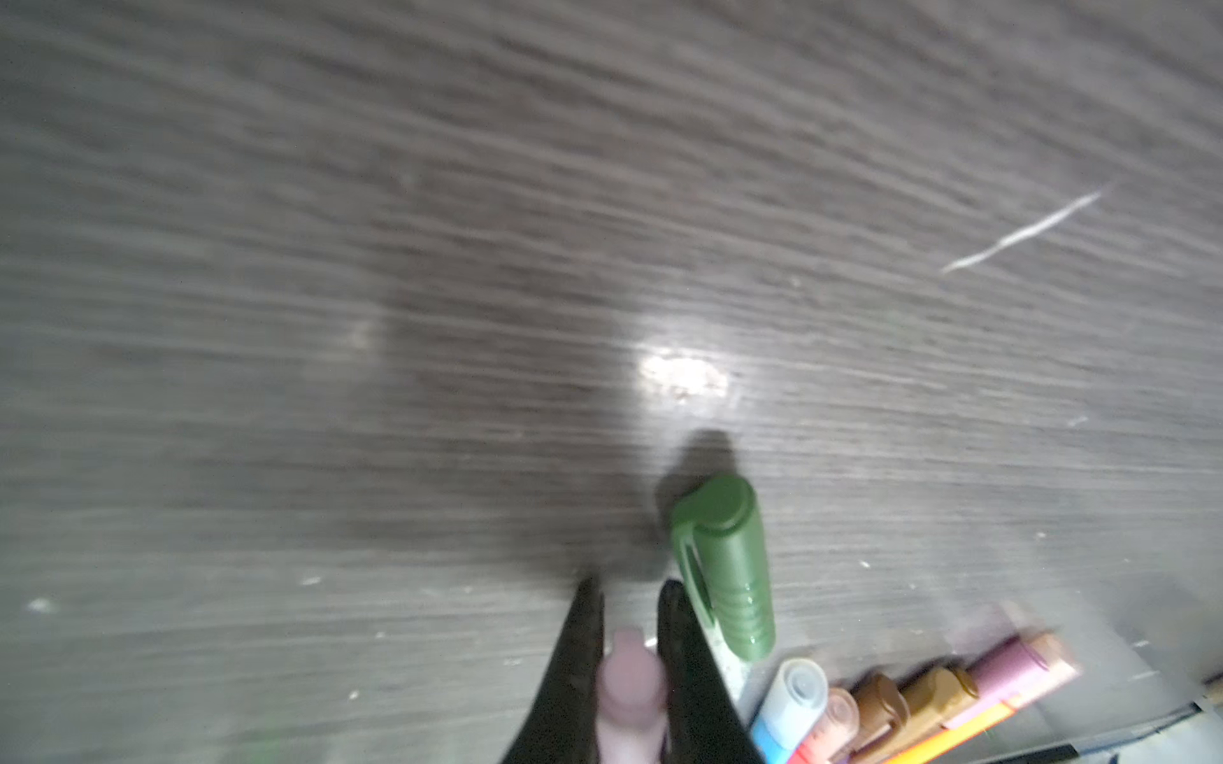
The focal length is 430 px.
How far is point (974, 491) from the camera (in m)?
0.106
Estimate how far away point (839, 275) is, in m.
0.062
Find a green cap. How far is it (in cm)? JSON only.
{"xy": [715, 518], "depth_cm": 7.6}
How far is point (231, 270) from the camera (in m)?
0.046
